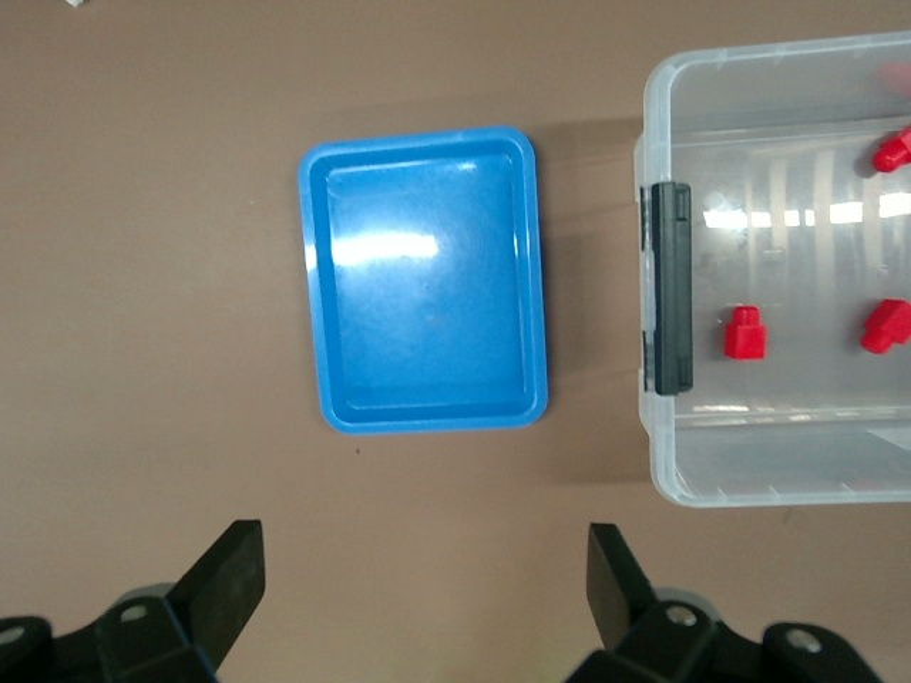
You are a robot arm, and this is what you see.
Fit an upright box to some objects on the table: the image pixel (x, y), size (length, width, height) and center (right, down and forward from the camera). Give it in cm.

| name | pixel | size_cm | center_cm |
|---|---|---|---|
| blue plastic tray | [422, 252] | [32.9, 26.3, 2.8] | [-3.7, -6.2, 63.6] |

